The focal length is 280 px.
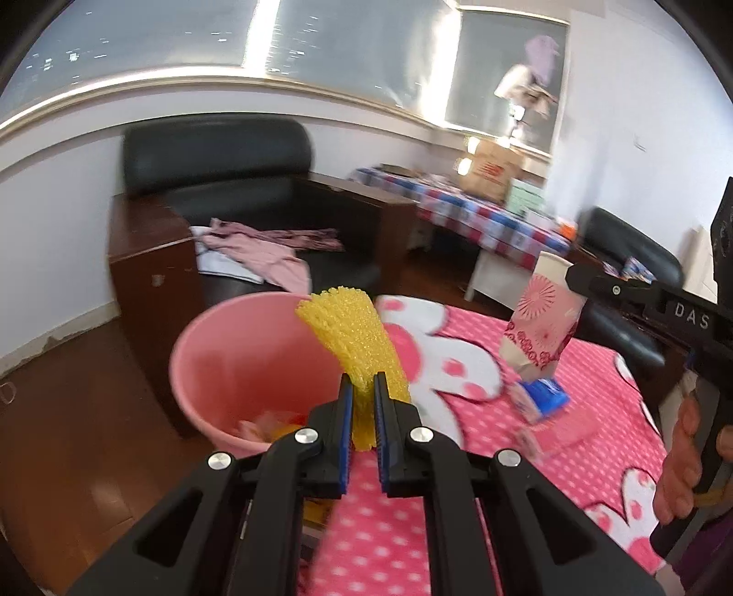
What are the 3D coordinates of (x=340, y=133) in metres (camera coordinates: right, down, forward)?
(-0.139, -1.005, 1.368)

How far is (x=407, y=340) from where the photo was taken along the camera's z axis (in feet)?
1.171

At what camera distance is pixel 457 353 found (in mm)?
361

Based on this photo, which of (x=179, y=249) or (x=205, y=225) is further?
(x=205, y=225)

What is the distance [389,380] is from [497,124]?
2217 mm

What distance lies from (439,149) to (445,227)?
3.576 ft

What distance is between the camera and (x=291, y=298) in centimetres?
36.0

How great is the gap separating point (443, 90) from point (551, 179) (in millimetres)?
1115

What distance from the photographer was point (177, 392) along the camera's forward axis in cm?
20.3

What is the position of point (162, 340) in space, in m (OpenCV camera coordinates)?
(-0.403, 0.057, 0.458)

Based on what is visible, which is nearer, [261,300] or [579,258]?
[261,300]

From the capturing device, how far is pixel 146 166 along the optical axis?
1.994 feet

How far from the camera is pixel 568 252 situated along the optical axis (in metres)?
1.016

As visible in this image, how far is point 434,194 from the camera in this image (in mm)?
1366

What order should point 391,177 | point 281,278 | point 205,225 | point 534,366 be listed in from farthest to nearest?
point 391,177, point 205,225, point 281,278, point 534,366

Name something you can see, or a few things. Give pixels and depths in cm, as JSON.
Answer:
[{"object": "pink bin", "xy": [220, 349], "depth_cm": 31.7}, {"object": "blue packet", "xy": [543, 399], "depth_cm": 27.9}, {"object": "table", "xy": [573, 463], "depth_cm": 23.1}, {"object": "black armchair", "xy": [238, 184], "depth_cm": 87.9}, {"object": "wooden cabinet", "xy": [151, 284], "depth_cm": 39.4}, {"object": "blurred red box", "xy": [564, 436], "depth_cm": 23.8}]

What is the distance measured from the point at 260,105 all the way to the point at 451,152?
5.188ft

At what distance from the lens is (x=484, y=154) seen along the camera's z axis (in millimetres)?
1424
